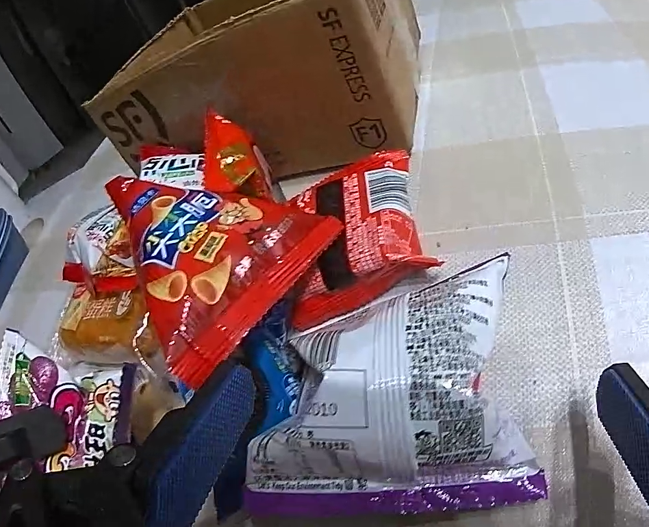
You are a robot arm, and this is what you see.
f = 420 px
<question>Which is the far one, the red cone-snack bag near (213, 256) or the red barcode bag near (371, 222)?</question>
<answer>The red barcode bag</answer>
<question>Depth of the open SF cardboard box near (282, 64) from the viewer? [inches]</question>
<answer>Approximately 7.3 in</answer>
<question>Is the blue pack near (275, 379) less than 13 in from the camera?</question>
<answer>Yes</answer>
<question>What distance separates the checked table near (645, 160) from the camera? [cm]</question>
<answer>Approximately 15.3 cm</answer>
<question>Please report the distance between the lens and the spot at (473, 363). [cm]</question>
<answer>Approximately 10.2 cm</answer>
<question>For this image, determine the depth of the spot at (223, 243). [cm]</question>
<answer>Approximately 14.2 cm</answer>
